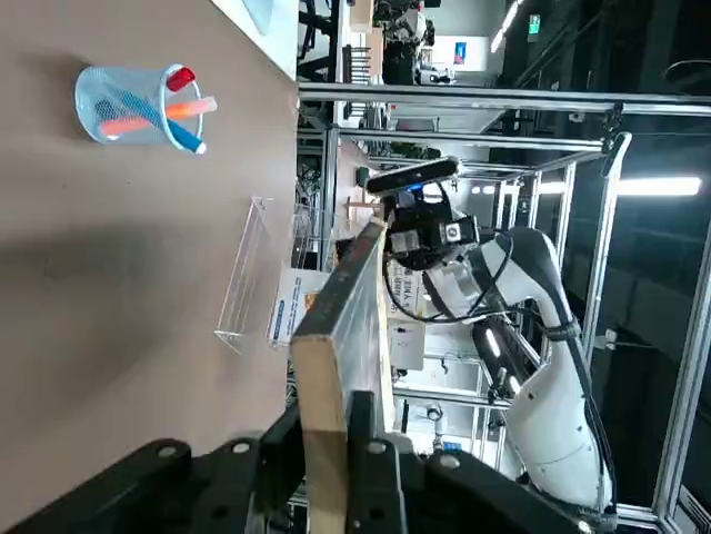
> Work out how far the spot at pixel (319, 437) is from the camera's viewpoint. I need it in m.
0.118 m.
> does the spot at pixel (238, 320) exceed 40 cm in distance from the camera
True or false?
True.
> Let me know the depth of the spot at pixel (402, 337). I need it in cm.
92.8 cm.
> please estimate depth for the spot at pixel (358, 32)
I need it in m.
2.089 m.
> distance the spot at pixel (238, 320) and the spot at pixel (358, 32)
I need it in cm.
173.9 cm.
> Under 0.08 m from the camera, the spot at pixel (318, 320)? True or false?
False.
